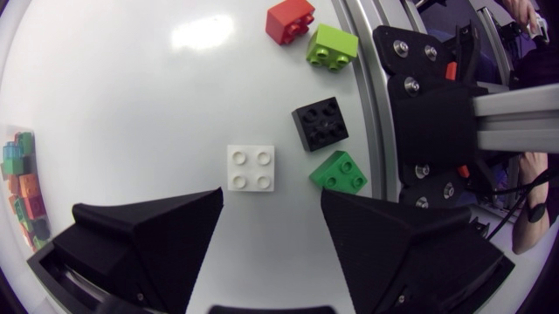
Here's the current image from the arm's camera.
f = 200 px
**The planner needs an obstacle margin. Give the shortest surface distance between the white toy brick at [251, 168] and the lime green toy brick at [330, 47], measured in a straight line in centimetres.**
7.0

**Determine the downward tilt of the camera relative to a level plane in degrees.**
81

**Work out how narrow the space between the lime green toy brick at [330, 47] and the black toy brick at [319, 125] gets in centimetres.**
2.4

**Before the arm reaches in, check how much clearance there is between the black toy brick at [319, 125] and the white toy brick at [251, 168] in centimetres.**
2.0

